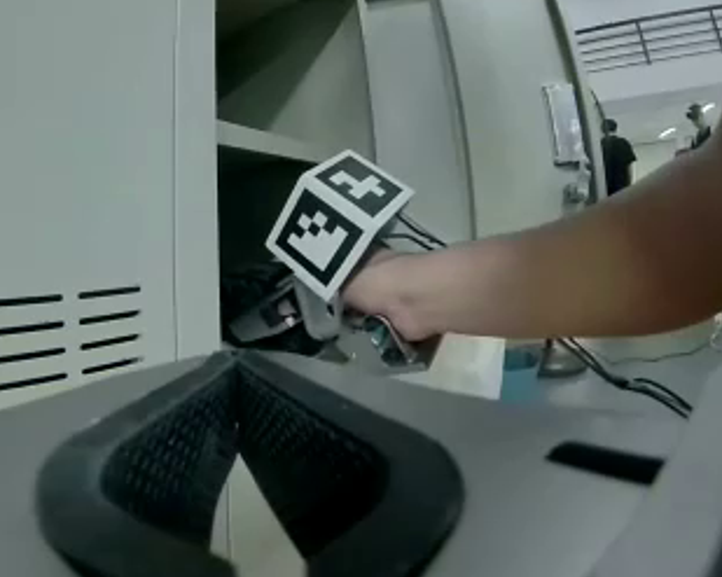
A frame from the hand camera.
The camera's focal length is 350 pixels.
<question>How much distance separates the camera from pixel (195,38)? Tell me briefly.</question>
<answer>14.0 cm.</answer>
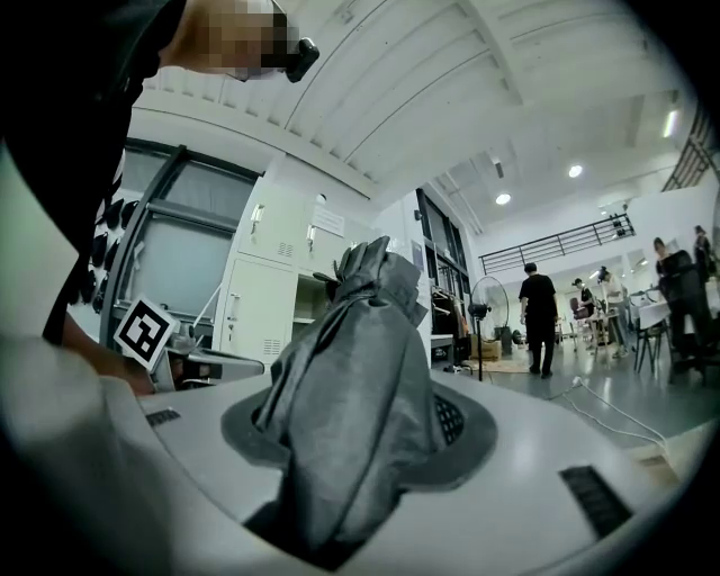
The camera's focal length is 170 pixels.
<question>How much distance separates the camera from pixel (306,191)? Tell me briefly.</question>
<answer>147.5 cm.</answer>
